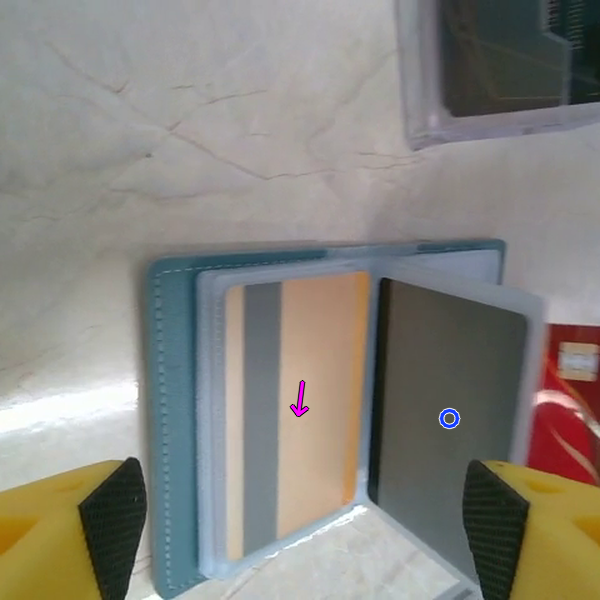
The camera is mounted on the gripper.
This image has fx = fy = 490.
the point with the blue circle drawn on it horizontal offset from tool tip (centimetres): 4 to the right
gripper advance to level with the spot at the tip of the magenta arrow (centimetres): 5
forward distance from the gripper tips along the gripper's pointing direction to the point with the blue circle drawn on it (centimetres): 5
